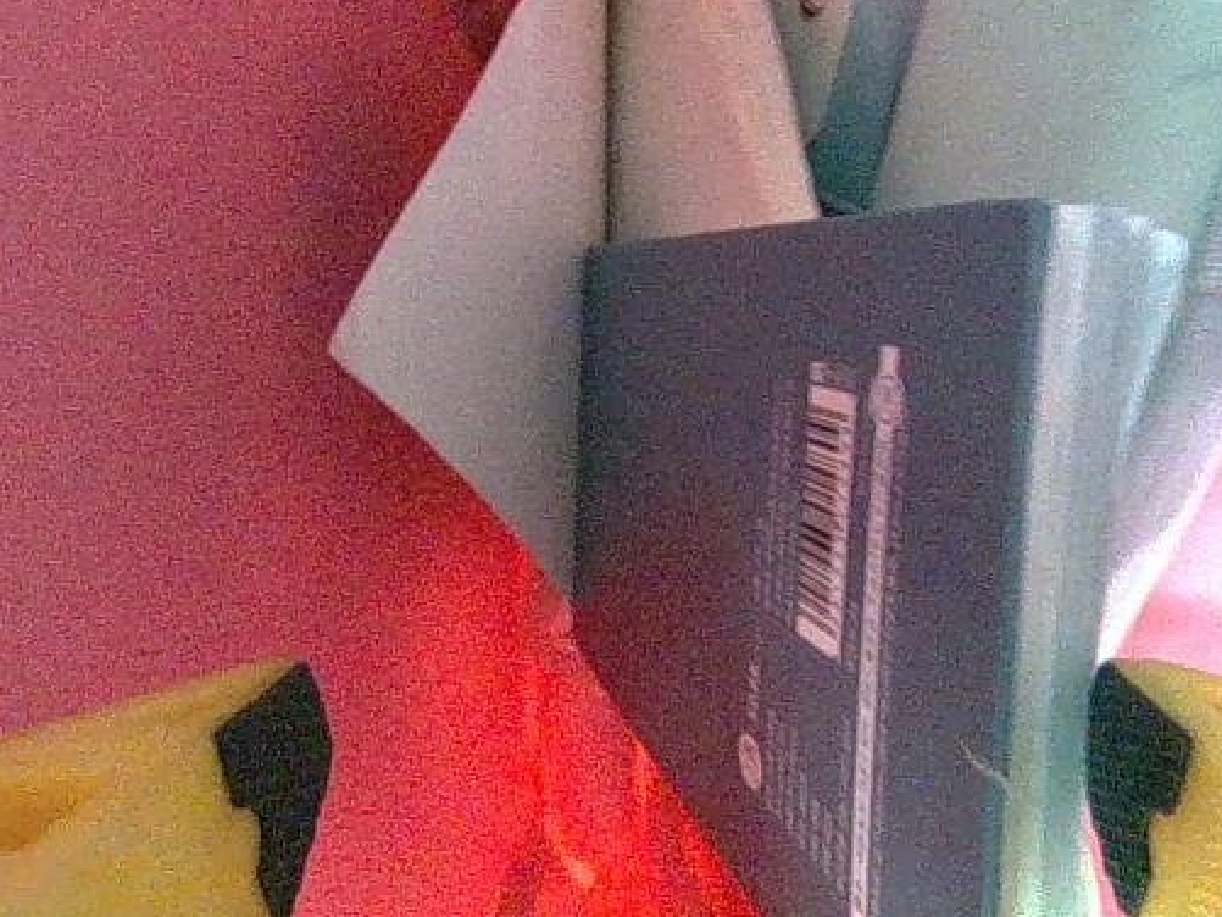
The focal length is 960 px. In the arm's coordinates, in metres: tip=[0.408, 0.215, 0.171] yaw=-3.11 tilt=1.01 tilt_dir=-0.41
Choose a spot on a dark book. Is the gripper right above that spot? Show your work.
Dark book: pixel (825, 554)
Going straight down, the gripper lands at: (860, 659)
Offset right in the image ≈ -0.009 m
Offset up in the image ≈ 0.009 m
Image right, in the arm's axes = (cos(yaw), sin(yaw)) = (cos(-3.11), sin(-3.11)) = (-1.000, -0.032)
Image up, in the arm's axes = (-sin(yaw), cos(yaw)) = (0.032, -1.000)
Move = offset right × image right + offset up × image up = -0.009 × (-1.000, -0.032) + 0.009 × (0.032, -1.000) = (0.009, -0.009) m
New position = tip + move = (0.408, 0.215) + (0.009, -0.009) = (0.417, 0.206) m
Distance to move = √(0.009² + (-0.009)²) = 0.013 m
Lined up (within 0.02 m)? 0.013 < 0.02, so yes
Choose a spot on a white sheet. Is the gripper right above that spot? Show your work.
White sheet: pixel (493, 337)
Going straight down, the gripper lands at: (860, 659)
Offset right in the image ≈ -0.104 m
Offset up in the image ≈ 0.029 m
Image right, in the arm's axes = (cos(yaw), sin(yaw)) = (cos(-3.11), sin(-3.11)) = (-1.000, -0.032)
Image up, in the arm's axes = (-sin(yaw), cos(yaw)) = (0.032, -1.000)
Move = offset right × image right + offset up × image up = -0.104 × (-1.000, -0.032) + 0.029 × (0.032, -1.000) = (0.105, -0.026) m
New position = tip + move = (0.408, 0.215) + (0.105, -0.026) = (0.513, 0.189) m
Distance to move = √(0.105² + (-0.026)²) = 0.108 m
Lined up (within 0.02 m)? 0.108 ≥ 0.02, so no
